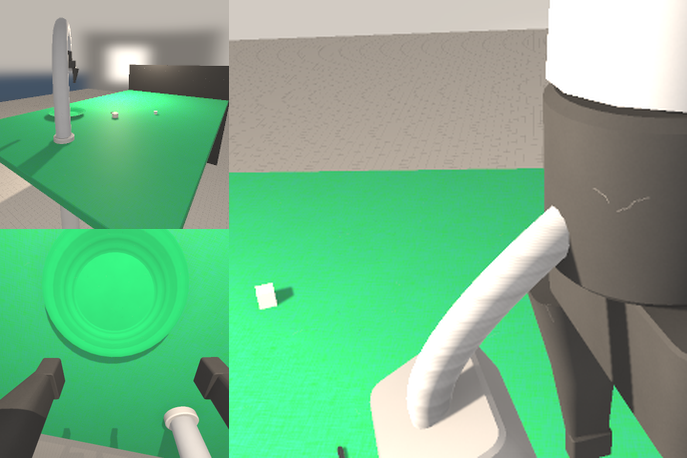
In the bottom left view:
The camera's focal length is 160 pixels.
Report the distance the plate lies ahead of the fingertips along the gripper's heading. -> ~20.5 cm
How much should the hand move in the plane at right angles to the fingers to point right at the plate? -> left 0.4 cm, then up 0.9 cm
